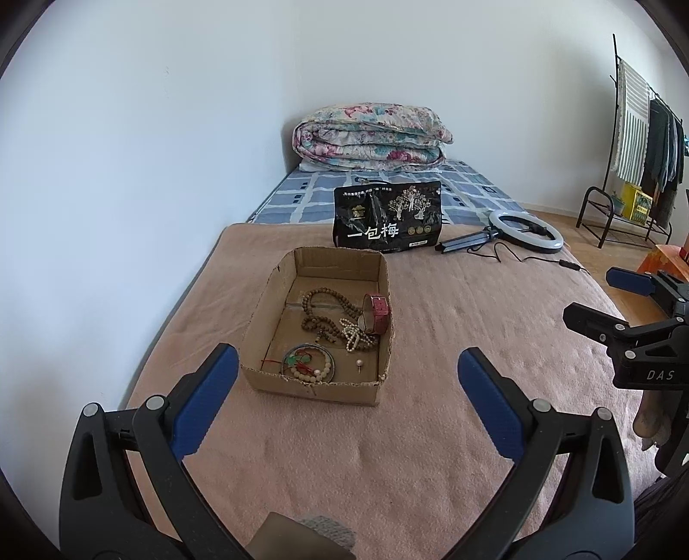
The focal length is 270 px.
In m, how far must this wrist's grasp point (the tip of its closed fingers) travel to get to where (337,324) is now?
0.27

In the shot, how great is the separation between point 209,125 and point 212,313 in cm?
44.8

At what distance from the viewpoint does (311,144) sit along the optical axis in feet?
3.58

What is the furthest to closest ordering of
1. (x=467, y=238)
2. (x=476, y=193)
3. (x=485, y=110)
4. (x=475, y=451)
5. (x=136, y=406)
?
(x=485, y=110), (x=476, y=193), (x=467, y=238), (x=136, y=406), (x=475, y=451)

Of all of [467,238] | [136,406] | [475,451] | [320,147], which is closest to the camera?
[475,451]

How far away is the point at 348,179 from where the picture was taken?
1052 millimetres

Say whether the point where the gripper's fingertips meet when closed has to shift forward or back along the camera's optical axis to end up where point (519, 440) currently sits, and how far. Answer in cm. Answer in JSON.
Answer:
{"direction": "back", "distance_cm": 7.5}

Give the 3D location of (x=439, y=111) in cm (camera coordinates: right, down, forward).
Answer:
(59.3, -102.0, 139.4)

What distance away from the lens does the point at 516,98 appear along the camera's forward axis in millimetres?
1250

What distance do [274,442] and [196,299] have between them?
31.2 cm

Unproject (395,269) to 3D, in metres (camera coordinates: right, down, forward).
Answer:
(0.099, -0.005, 0.522)

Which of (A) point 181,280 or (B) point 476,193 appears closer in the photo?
(A) point 181,280

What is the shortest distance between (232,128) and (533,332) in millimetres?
862

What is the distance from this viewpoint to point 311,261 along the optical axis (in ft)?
1.58

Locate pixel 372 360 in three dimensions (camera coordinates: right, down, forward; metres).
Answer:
(0.035, 0.118, 0.340)

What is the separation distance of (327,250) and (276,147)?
2.560ft

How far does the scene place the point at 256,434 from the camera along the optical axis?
0.845 feet

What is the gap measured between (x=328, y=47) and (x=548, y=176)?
182.8cm

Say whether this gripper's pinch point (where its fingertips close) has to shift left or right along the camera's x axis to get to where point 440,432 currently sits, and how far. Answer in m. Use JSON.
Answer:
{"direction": "right", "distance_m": 0.111}

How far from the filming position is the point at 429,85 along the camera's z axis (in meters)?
1.30

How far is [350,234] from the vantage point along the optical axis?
52.4 centimetres

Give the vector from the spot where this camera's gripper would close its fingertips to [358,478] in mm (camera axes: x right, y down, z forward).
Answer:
(14, 183, 87)

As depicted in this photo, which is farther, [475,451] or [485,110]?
[485,110]

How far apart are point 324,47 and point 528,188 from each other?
5.719 feet

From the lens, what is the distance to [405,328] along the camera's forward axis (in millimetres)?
394

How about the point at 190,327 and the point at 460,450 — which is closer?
the point at 460,450

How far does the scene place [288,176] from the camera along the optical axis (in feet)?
3.77
